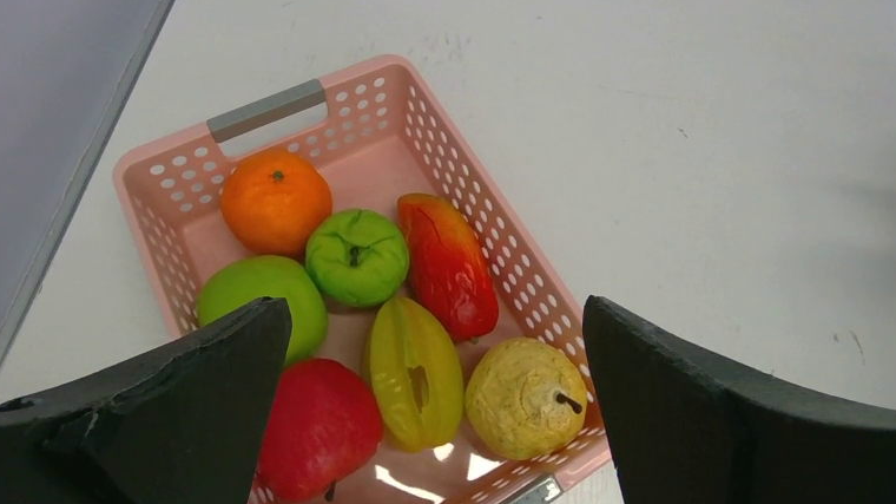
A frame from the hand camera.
[request] The arm sets a ruler down so it separates the pear from the red apple. Which side of the ruler is the red apple on in the image, right or left?
[reply] left
[request] Does nudging the pear on its left side, as the camera sees it, move it farther or closer, relative to the red apple?
[reply] farther
